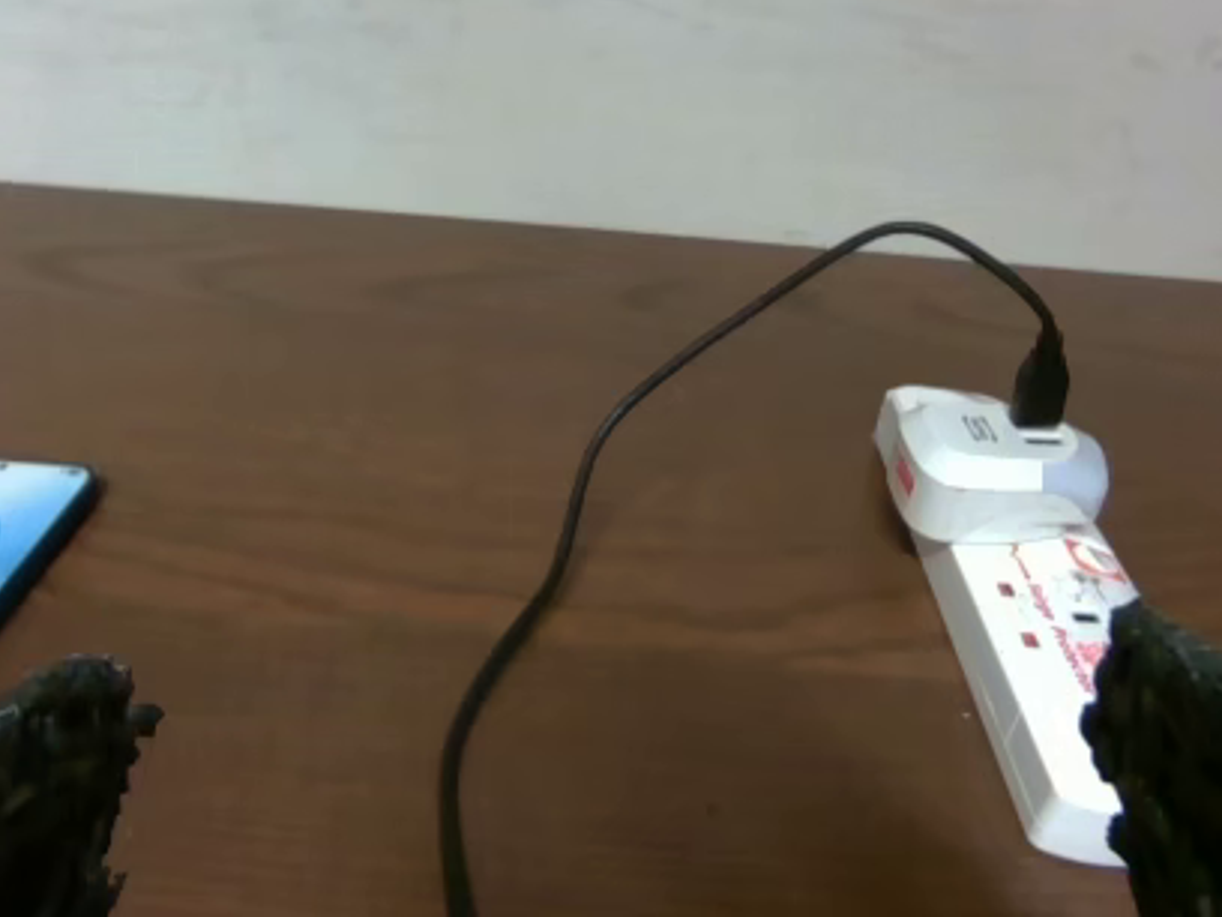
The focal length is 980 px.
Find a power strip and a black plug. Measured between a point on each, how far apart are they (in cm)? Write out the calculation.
Power strip: at (995, 483), depth ≈ 34.0 cm
Black plug: at (1043, 379), depth ≈ 35.9 cm
Difference in the image plane ≈ 4.5 cm
Depth difference = 35.9 - 34.0 = 1.9 cm
Straight-line distance = sqrt(difference in the image plane^2 + depth difference^2) = sqrt(4.5^2 + 1.9^2) = 4.9 cm
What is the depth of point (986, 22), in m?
0.552
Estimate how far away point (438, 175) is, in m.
0.610
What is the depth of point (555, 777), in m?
0.276
